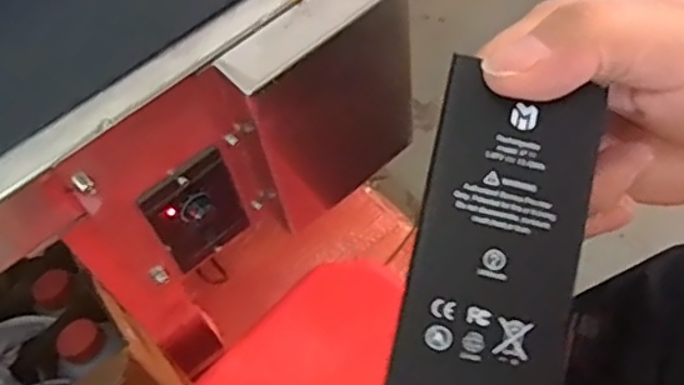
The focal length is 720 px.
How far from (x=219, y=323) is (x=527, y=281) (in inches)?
37.61

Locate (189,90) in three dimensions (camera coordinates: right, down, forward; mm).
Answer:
(-86, -57, 409)

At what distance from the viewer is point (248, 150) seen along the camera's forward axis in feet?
1.53

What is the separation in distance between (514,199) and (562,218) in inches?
0.53

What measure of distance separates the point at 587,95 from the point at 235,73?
0.24 m

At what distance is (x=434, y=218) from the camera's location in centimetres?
18.7

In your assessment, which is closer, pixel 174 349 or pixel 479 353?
pixel 479 353

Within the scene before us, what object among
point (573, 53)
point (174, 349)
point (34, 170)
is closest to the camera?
point (573, 53)

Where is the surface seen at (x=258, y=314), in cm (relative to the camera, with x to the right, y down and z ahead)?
(-13.0, 19.0, 112.8)

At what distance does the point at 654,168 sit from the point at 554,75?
0.07 meters

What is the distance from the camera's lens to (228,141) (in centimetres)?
45.3

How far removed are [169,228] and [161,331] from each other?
129 mm

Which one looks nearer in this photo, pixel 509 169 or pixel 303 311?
pixel 509 169

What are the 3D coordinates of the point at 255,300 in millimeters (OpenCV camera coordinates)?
(-133, 169, 1126)

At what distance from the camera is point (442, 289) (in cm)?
18.4

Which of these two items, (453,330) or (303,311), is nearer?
(453,330)

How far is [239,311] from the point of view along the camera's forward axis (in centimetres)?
111.1

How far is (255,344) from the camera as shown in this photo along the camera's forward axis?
60.2 centimetres

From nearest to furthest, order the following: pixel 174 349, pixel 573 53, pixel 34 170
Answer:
pixel 573 53 < pixel 34 170 < pixel 174 349

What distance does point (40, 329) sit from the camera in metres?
0.86

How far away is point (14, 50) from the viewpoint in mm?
522

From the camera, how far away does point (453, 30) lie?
145.0 centimetres

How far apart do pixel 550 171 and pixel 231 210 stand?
1.084 feet
